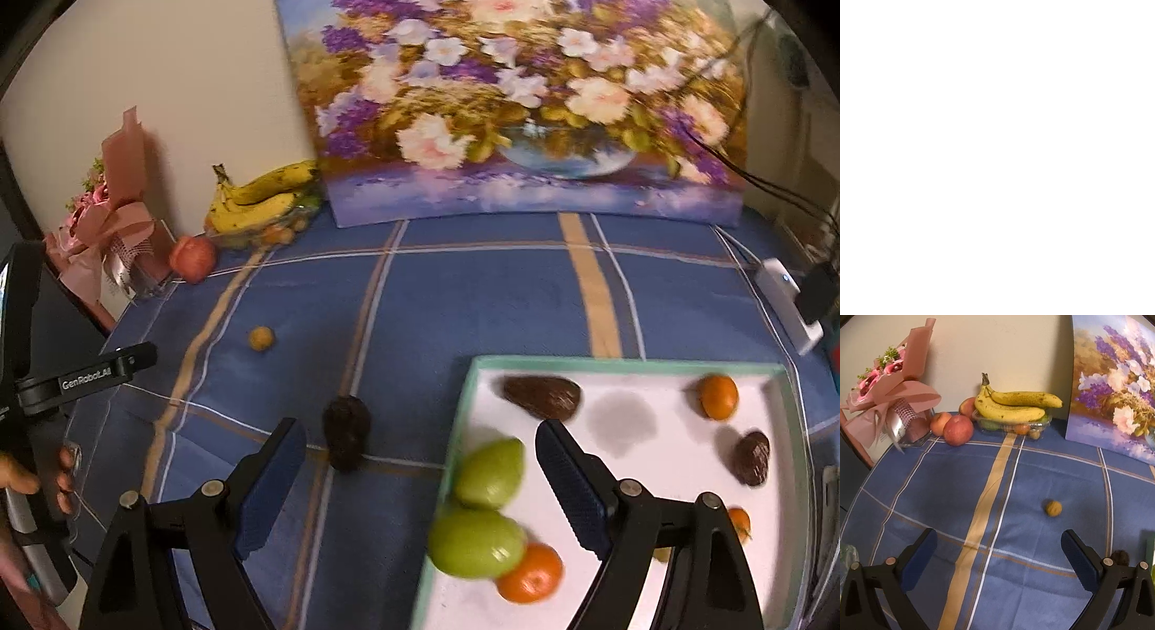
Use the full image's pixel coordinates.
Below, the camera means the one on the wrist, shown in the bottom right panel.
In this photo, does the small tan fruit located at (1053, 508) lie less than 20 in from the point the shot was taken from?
yes
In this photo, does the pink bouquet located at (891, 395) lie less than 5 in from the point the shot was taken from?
no
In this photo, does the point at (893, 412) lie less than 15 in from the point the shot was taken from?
yes
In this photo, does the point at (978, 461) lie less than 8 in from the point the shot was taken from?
no
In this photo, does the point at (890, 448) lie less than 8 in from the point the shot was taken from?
no
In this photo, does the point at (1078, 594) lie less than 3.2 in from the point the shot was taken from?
no
